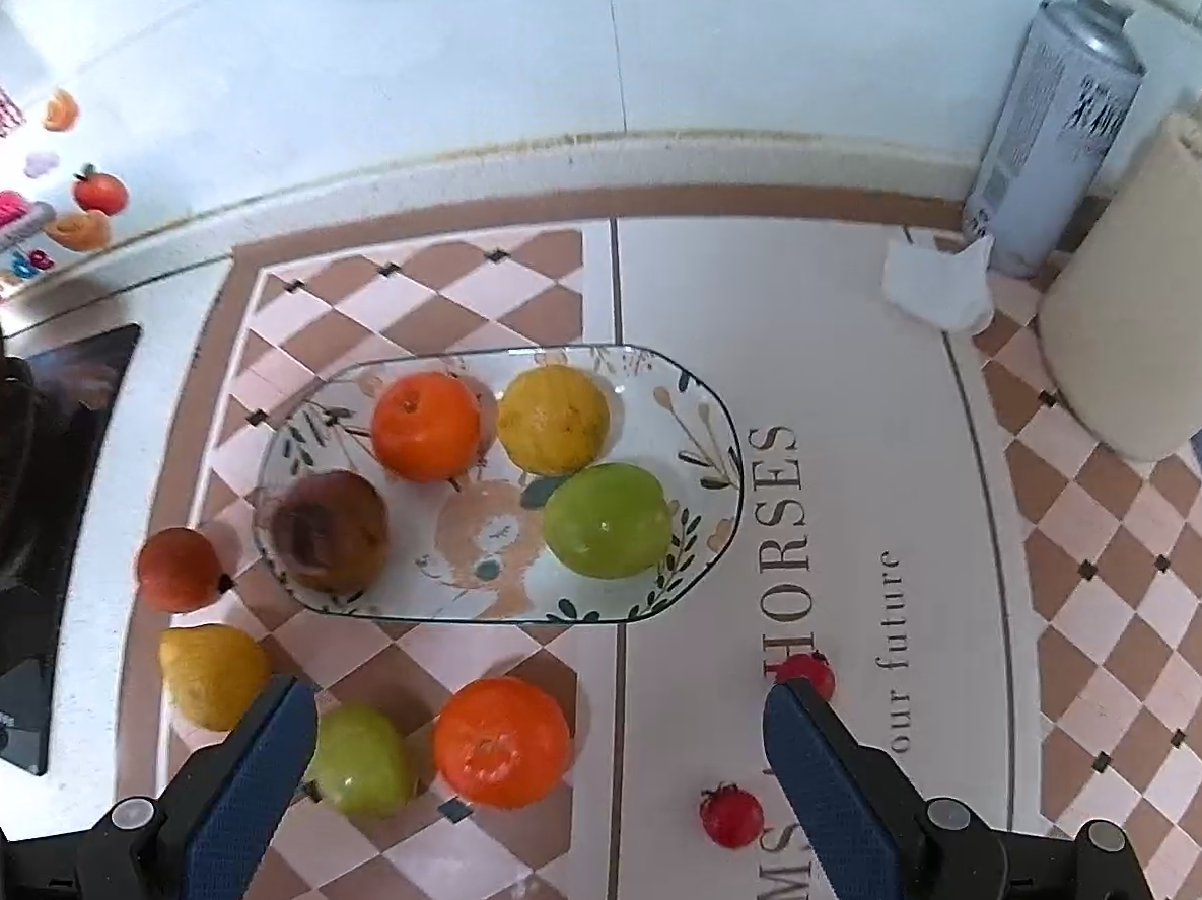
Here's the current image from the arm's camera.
Of the red cherry tomato at x=730, y=815 and the yellow citrus fruit at x=550, y=413, the shallower in depth is the red cherry tomato.
From the look of it, the decorated plate is 13.2 inches from the camera.
The real-world width of the yellow citrus fruit at x=550, y=413 is close to 2.2 inches.
